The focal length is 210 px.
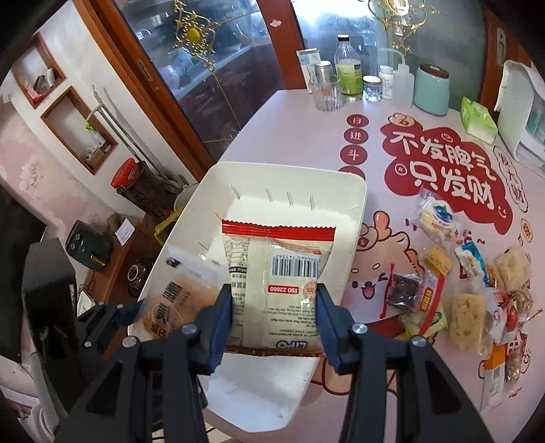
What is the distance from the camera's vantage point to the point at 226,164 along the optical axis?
31.4 cm

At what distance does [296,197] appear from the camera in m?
0.318

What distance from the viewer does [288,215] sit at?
333 millimetres

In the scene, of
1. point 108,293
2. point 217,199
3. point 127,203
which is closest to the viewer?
point 217,199

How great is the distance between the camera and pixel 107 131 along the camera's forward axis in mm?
895

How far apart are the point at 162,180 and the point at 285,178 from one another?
1.269m

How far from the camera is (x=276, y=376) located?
222 millimetres

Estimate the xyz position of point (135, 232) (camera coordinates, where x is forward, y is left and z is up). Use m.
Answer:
(1.038, 0.816, 0.013)

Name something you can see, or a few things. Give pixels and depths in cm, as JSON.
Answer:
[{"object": "white bin", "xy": [354, 201], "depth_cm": 26.3}, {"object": "pink counter", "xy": [293, 123], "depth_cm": 46.3}]

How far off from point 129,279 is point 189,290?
3.357 ft

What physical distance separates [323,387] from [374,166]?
0.366 metres

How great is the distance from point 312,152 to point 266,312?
1.205 feet

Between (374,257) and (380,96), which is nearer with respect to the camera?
(374,257)

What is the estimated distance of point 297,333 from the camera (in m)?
0.099

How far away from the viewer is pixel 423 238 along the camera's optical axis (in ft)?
0.830

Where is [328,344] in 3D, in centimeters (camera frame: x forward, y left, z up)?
(7.9, -2.4, -4.7)

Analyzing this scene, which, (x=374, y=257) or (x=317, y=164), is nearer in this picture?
(x=374, y=257)

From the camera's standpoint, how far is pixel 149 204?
1.121 meters
